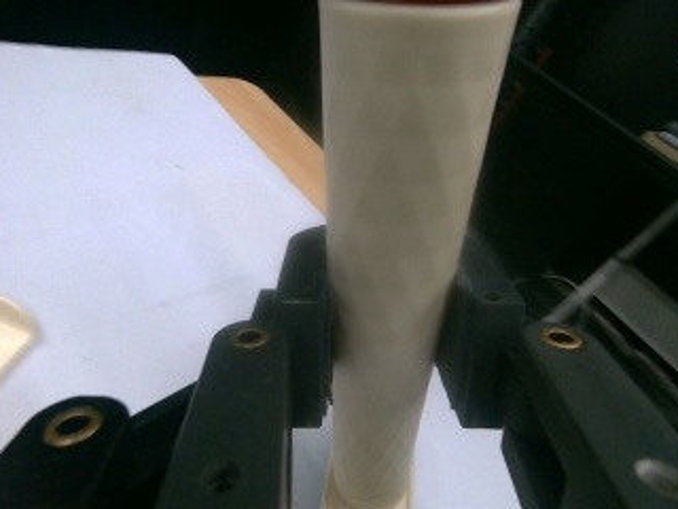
Prompt: Distance of pixel column 204, row 221 from the lens, in inches? Reply in plain English.
Response: The camera sees pixel column 204, row 221 at a depth of 12.0 inches.

Prompt: What is the distance between the camera and pixel column 401, row 251, in inches? Reply in plain English.
Response: From where the picture was taken, pixel column 401, row 251 is about 2.9 inches away.

Prompt: From the camera, how far is the cream rod located at column 414, row 213, in inches? Reply in plain English.
Response: The distance from the camera to the cream rod located at column 414, row 213 is 2.8 inches.

Prompt: Work out how far pixel column 276, row 348 is from the camera's viewpoint. Measure in inches. Reply in plain English.
Response: Pixel column 276, row 348 has a depth from the camera of 2.8 inches.

Prompt: Would you say pixel column 153, row 117 is behind pixel column 244, row 34, depth-wise, from the camera's view?
Response: No

Prompt: Identify whichever of pixel column 278, row 66 and pixel column 433, row 314 lies farther from the camera. Reply in plain English.
Response: Looking at pixel column 278, row 66 and pixel column 433, row 314, the one further back is pixel column 278, row 66.

Prompt: Q: distance between pixel column 276, row 348 and pixel column 204, row 221, in inches? Reply in plain English.
Response: The distance separating pixel column 276, row 348 and pixel column 204, row 221 is roughly 9.9 inches.

